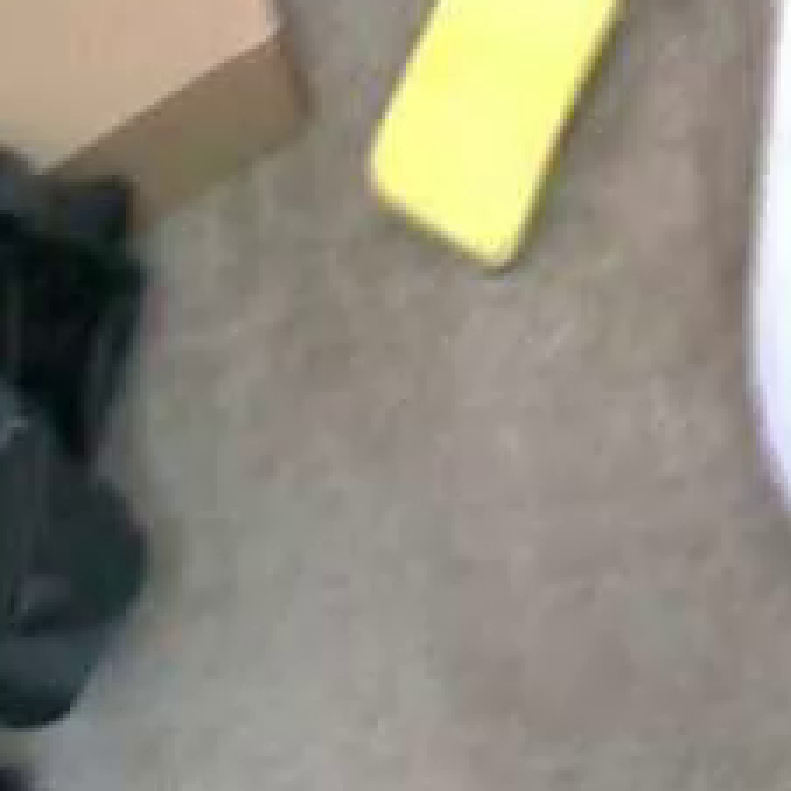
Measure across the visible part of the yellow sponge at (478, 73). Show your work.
Actual span: about 6.7 cm
Edges: (416, 47), (568, 111)
Apparent span = sqrt((568 - 416)^2 + (111 - 47)^2) = 165 px
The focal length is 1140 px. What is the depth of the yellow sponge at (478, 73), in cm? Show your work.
Depth = focal length * actual span / apparent span = 1140 * 6.7 / 165 = 46.3 cm
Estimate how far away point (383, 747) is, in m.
0.436
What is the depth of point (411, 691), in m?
0.440
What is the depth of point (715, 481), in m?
0.440
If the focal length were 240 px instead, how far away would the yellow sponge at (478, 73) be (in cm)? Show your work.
Depth = focal length * actual span / apparent span = 240 * 6.7 / 165 = 9.7 cm
